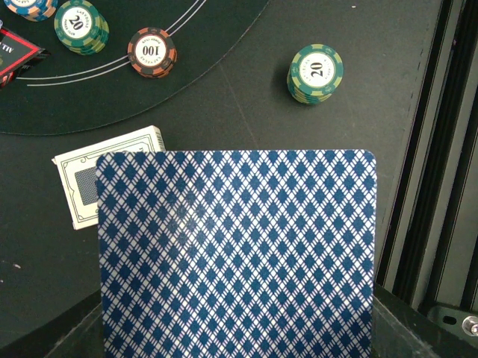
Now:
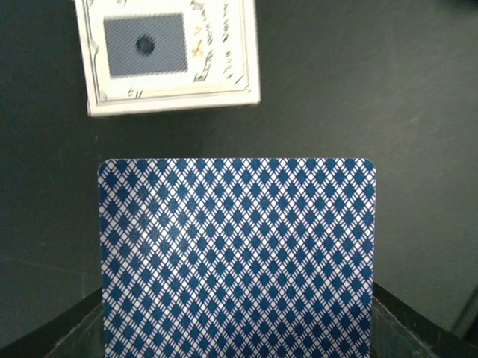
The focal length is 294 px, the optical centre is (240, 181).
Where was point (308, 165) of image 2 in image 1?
moved
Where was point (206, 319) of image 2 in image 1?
moved
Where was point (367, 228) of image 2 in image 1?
moved
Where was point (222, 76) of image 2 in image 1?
hidden
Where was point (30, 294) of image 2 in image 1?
out of view
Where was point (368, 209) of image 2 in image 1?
moved
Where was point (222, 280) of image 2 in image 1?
moved
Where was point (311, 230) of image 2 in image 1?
moved
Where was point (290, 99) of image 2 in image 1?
hidden
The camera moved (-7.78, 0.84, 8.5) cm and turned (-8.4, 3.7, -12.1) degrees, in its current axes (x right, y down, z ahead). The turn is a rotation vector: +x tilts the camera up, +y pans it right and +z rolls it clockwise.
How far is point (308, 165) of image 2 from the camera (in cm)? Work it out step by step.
Same point in image 1: it moved, so can't triangulate
Depth ≈ 6.7 cm
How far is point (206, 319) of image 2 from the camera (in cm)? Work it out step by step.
Same point in image 1: it moved, so can't triangulate
Depth ≈ 6.6 cm
